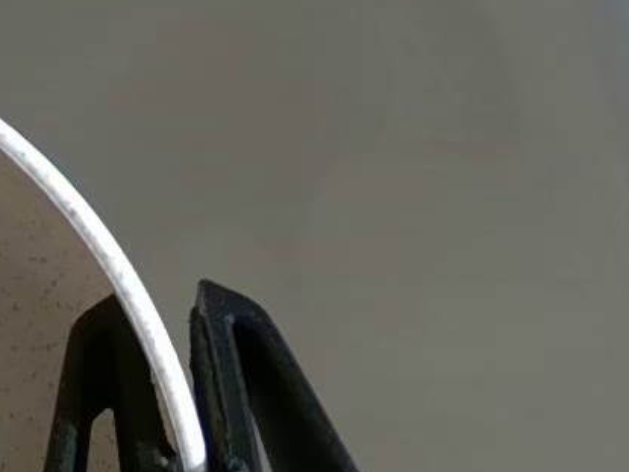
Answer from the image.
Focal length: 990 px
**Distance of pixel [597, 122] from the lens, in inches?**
approximately 9.6 inches

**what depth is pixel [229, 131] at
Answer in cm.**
approximately 26.2 centimetres

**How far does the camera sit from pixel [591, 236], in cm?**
approximately 25.3 centimetres

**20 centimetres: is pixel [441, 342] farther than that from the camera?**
yes

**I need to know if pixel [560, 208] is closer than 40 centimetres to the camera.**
yes

